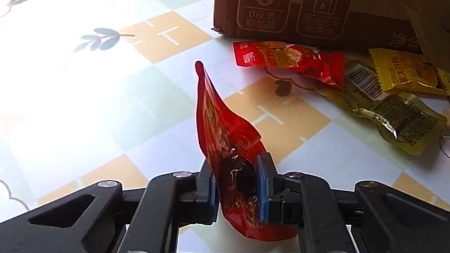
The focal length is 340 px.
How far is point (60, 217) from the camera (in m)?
0.079
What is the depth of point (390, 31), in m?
0.253
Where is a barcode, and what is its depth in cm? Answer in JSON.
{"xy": [361, 76], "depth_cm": 24.7}
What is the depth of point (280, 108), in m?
0.218
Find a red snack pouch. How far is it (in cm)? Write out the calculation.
Pixel: (325, 66)
Edges: (234, 52), (344, 70)
Size in pixels = √((344 - 234)² + (70 - 52)²) = 111 px
Real size ≈ 8.0 cm
Distance = focal length × real size / size in pixels = 340 × 8.0 / 111 = 24.5 cm
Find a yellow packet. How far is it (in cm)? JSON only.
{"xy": [401, 70], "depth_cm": 24.5}
